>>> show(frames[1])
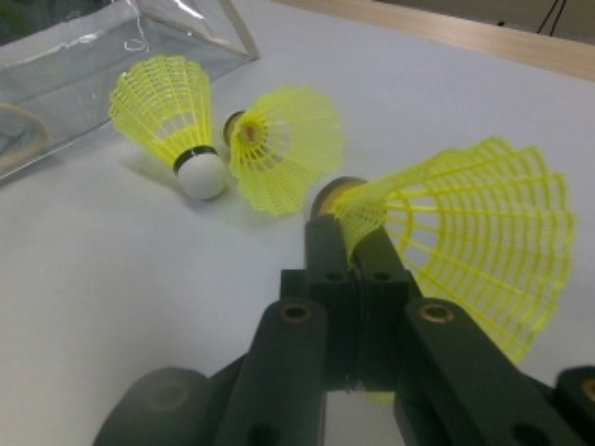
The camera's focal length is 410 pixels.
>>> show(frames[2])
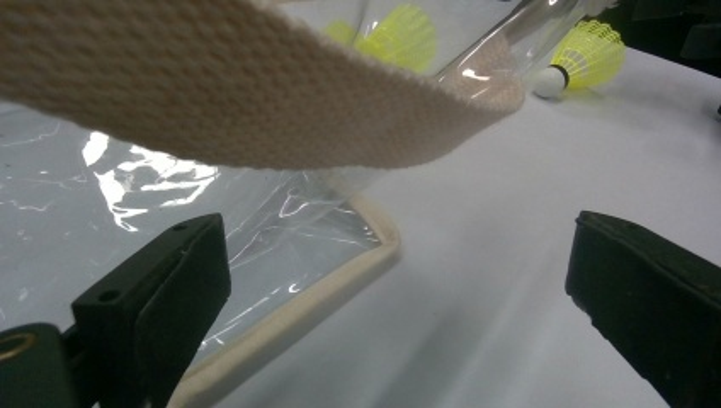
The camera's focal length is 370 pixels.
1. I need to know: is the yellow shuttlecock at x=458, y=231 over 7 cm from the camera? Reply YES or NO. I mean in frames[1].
YES
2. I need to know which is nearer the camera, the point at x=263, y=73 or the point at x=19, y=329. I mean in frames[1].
the point at x=19, y=329
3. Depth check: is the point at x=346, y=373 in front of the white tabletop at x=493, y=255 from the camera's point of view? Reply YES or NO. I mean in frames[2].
YES
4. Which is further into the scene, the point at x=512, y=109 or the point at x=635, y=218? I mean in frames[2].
the point at x=635, y=218
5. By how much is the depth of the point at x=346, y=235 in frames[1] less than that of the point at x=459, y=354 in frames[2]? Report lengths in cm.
5.1 cm
